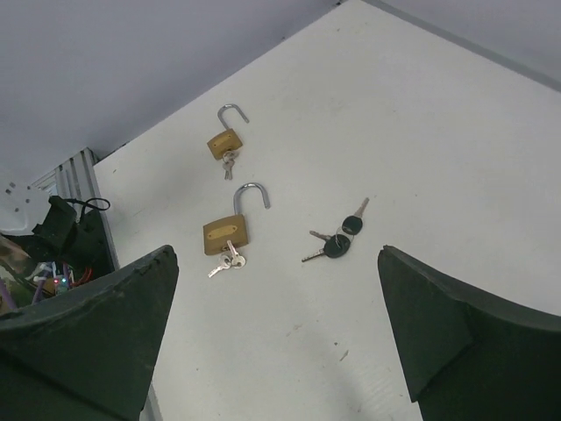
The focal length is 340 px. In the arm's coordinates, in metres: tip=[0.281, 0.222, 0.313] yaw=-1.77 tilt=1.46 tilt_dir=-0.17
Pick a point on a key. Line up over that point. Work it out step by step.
Key: pixel (351, 225)
Going straight down, the gripper lands at: (356, 364)
Gap right in the picture ≈ 0.014 m
Gap up in the picture ≈ 0.176 m
Picture right, in the arm's axes = (cos(yaw), sin(yaw)) = (cos(-1.77), sin(-1.77)) = (-0.198, -0.980)
Picture up, in the arm's axes = (-sin(yaw), cos(yaw)) = (0.980, -0.198)
Move = gap right · picture right + gap up · picture up = 0.014 · (-0.198, -0.980) + 0.176 · (0.980, -0.198) = (0.170, -0.049) m
Goal = tip + move = (0.281, 0.222) + (0.170, -0.049) = (0.451, 0.173) m
Length of the move = √(0.170² + (-0.049)²) = 0.177 m
Lined up before the move (within 0.02 m)? 0.177 ≥ 0.02, so no
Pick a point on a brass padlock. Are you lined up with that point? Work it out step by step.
Brass padlock: pixel (230, 228)
Going straight down, the gripper lands at: (356, 364)
Gap right in the picture ≈ -0.164 m
Gap up in the picture ≈ 0.197 m
Picture right, in the arm's axes = (cos(yaw), sin(yaw)) = (cos(-1.77), sin(-1.77)) = (-0.198, -0.980)
Picture up, in the arm's axes = (-sin(yaw), cos(yaw)) = (0.980, -0.198)
Move = gap right · picture right + gap up · picture up = -0.164 · (-0.198, -0.980) + 0.197 · (0.980, -0.198) = (0.226, 0.122) m
Goal = tip + move = (0.281, 0.222) + (0.226, 0.122) = (0.507, 0.344) m
Length of the move = √(0.226² + 0.122²) = 0.257 m
Lined up (within 0.02 m)? 0.257 ≥ 0.02, so no
